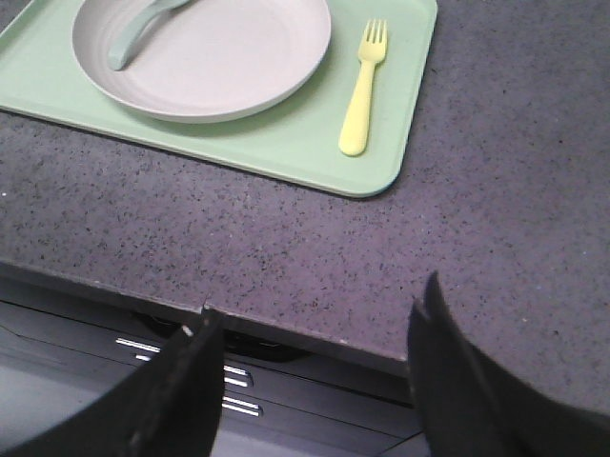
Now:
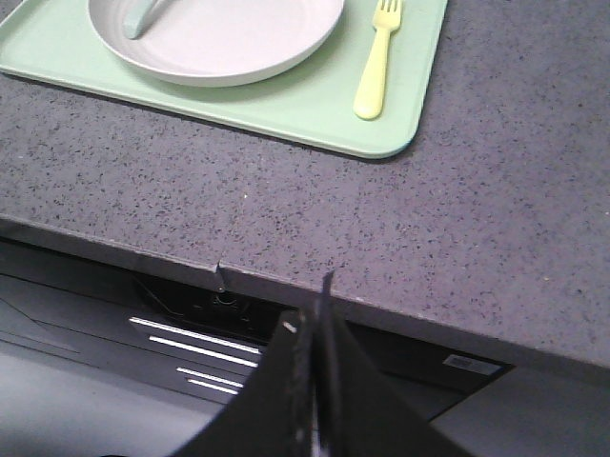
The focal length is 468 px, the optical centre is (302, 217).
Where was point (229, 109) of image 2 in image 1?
[214, 144]
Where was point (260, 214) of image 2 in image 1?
[246, 254]
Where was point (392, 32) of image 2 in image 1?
[377, 65]
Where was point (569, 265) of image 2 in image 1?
[547, 306]
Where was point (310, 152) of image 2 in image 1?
[295, 190]
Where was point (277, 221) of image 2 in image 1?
[263, 261]
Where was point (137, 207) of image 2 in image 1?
[123, 246]
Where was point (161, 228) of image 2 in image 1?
[146, 269]
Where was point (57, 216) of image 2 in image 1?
[42, 256]
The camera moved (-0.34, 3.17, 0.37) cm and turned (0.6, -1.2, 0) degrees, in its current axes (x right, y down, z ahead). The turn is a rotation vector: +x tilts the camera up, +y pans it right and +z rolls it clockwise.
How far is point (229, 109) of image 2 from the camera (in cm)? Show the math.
Match in image 1: (214, 144)
Lens distortion: small
Corrected for the turn = (214, 144) rotated by (-0.6, 1.2, 0) degrees = (224, 149)
Disparity in y = 149 − 109 = 40 px
Pixels from centre = 149 − 217 = -68 px
Depth = (focal length × move down − pixels from centre × move ahead) ÷ disparity = (468 × 3.17 − (-68) × 0.37) ÷ 40 = (1483.56 − (-25.16)) ÷ 40 = 1508.72 ÷ 40 = 37.7 cm
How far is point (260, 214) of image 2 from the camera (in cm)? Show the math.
Match in image 1: (246, 254)
Lens distortion: small
Corrected for the turn = (246, 254) rotated by (-0.6, 1.2, 0) degrees = (256, 259)
Disparity in y = 259 − 214 = 45 px
Pixels from centre = 259 − 217 = 42 px
Depth = (focal length × move down − pixels from centre × move ahead) ÷ disparity = (468 × 3.17 − 42 × 0.37) ÷ 45 = (1483.56 − 15.54) ÷ 45 = 1468.02 ÷ 45 = 32.6 cm
